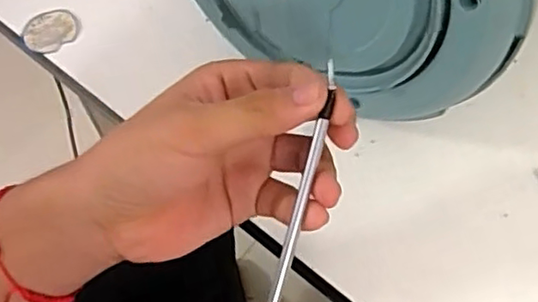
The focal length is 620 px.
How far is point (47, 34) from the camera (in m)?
0.502
